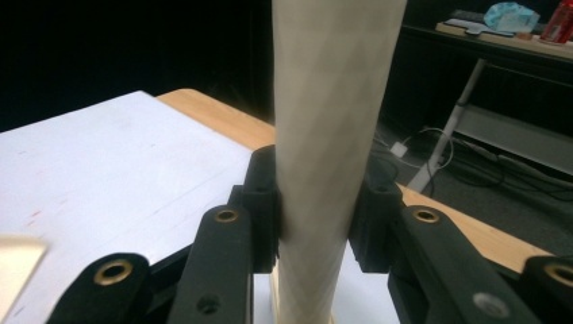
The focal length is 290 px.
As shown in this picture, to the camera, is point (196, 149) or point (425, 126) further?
point (425, 126)

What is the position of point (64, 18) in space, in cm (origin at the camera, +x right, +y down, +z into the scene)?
(-69.0, -44.7, 90.7)

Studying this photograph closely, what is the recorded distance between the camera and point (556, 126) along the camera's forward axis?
1202 mm

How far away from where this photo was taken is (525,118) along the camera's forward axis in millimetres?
1255

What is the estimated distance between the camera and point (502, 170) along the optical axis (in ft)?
5.438

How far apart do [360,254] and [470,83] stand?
1.456 meters

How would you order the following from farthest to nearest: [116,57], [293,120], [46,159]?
[116,57]
[46,159]
[293,120]

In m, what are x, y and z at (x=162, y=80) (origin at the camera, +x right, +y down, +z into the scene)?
(-0.549, -0.363, 1.305)

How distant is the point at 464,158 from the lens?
67.84 inches

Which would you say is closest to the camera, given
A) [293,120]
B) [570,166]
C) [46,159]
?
[293,120]

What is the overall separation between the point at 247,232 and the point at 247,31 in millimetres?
1412

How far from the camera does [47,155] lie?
36.1cm

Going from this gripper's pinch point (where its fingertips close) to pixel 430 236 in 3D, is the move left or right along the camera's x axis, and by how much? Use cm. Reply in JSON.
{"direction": "right", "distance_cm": 2.2}

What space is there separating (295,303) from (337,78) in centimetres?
8.0

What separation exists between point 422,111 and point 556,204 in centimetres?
80.2

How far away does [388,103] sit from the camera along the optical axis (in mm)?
1718

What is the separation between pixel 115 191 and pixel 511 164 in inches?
77.08

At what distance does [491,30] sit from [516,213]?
935 mm

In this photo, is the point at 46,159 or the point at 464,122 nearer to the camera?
the point at 46,159

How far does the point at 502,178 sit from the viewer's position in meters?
1.597

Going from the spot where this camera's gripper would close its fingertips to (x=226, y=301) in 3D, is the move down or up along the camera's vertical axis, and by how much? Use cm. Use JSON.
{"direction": "down", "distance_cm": 1.6}

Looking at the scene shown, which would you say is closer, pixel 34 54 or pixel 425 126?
pixel 34 54

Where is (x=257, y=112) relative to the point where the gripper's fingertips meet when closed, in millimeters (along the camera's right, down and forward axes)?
(-160, -266, 1442)

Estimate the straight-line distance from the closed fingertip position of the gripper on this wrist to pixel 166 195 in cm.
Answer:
25.7

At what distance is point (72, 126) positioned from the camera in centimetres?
41.8

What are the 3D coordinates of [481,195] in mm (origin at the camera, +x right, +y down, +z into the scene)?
(990, 169, 1476)

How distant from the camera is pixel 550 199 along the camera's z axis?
1496 millimetres
